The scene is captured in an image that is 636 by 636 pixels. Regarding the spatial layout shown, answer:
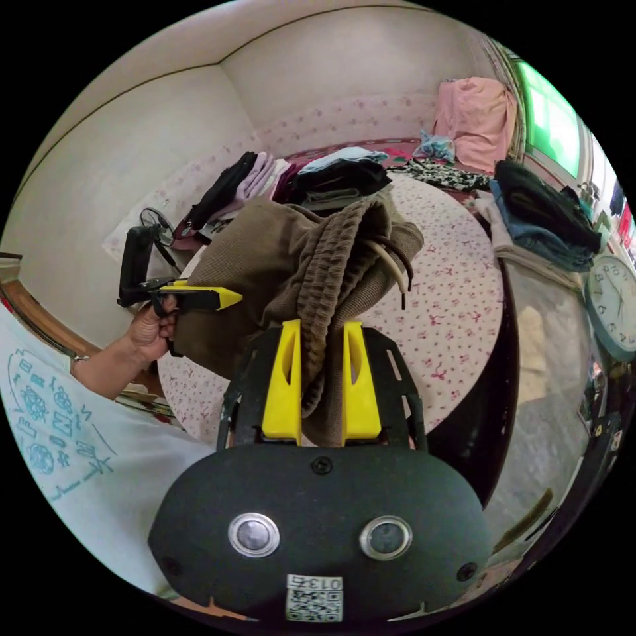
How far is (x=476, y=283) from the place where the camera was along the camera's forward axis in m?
0.328

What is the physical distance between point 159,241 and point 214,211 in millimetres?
1127

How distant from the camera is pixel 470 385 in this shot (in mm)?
250

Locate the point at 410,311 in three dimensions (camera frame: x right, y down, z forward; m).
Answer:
(0.185, -0.025, 0.351)

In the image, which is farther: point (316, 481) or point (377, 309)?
point (377, 309)

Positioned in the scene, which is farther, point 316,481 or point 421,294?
point 421,294

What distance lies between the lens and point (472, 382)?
0.822 ft

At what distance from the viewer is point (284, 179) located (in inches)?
24.94

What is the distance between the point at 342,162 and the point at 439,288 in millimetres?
424

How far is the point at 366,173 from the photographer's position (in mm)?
408

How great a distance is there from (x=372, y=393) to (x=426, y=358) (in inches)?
11.26

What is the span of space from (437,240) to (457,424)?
44.5 cm

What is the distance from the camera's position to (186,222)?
59.70 inches

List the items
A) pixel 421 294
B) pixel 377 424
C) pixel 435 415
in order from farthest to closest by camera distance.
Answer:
pixel 421 294 → pixel 435 415 → pixel 377 424

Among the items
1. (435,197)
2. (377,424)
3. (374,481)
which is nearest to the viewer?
(374,481)

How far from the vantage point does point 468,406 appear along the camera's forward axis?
0.243 metres

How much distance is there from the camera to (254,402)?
69mm

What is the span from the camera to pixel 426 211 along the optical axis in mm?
491

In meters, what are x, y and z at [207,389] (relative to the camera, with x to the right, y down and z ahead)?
(-0.282, 0.168, 0.405)

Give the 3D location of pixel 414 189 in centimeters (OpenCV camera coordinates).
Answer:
(38.5, -54.1, 57.7)

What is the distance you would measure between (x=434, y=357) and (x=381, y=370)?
0.282 m

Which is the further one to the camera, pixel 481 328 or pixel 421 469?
pixel 481 328

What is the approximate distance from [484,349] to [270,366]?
382mm
